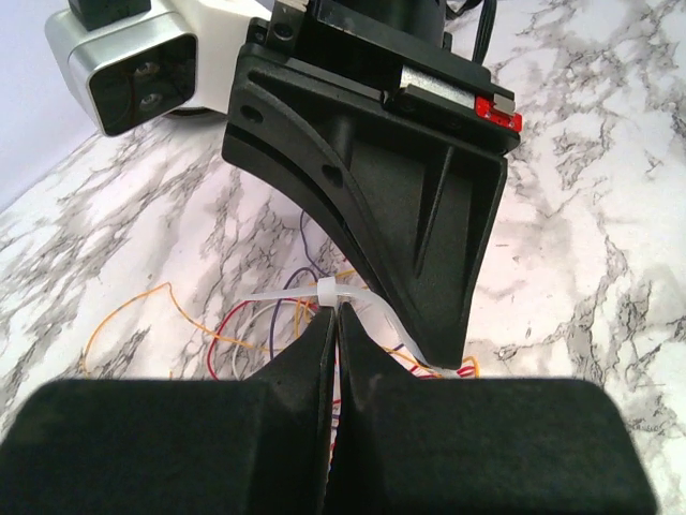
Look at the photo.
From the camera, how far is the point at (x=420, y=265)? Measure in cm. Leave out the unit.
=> 15.0
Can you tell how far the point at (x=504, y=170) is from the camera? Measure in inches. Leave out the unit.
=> 6.0
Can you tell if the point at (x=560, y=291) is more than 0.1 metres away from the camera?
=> Yes.
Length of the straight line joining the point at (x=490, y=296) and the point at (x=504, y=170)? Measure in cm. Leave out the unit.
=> 14.2
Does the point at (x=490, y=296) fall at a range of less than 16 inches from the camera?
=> Yes.
